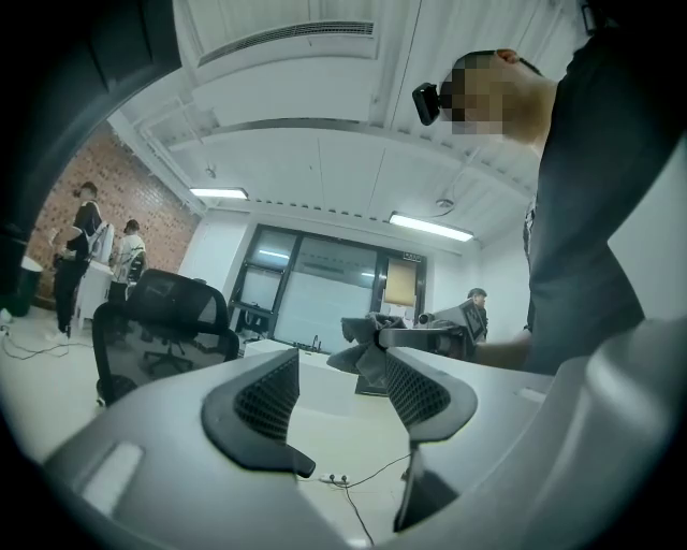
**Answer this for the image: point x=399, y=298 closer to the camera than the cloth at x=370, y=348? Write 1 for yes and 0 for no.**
0

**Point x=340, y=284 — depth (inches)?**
Around 118.9 inches

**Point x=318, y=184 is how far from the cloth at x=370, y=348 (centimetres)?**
Around 258.3 centimetres

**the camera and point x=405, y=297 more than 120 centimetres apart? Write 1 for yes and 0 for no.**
1

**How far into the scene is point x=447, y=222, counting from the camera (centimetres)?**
Around 241.8 centimetres

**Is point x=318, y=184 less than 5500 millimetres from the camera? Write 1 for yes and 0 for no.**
1

